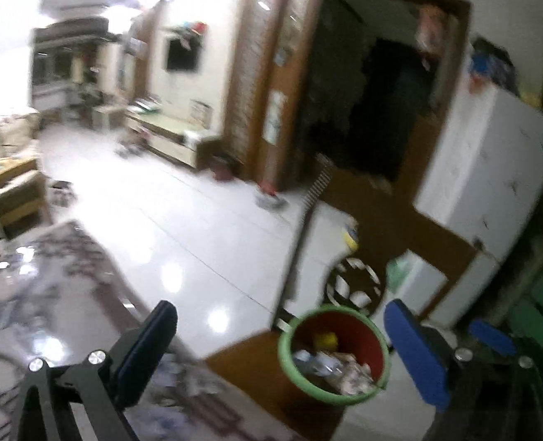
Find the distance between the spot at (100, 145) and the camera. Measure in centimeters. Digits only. 311.7
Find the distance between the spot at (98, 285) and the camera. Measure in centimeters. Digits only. 40.9
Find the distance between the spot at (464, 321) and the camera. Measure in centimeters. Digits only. 132.0
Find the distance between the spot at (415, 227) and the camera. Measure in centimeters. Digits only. 48.0
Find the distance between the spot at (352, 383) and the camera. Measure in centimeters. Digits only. 41.3
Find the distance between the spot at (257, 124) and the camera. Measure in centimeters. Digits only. 234.5
